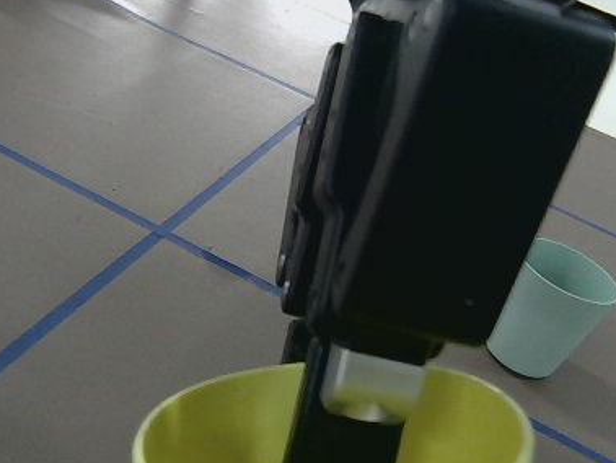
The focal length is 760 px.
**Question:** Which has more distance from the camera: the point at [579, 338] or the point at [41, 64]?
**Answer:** point at [41, 64]

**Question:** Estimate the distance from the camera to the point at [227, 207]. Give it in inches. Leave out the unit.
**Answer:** 25.1

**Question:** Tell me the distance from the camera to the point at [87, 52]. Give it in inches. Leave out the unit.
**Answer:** 31.8

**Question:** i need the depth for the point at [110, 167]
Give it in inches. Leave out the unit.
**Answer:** 24.7

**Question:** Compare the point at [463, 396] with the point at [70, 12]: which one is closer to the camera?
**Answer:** point at [463, 396]

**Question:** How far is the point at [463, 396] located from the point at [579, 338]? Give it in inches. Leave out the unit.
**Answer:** 16.9

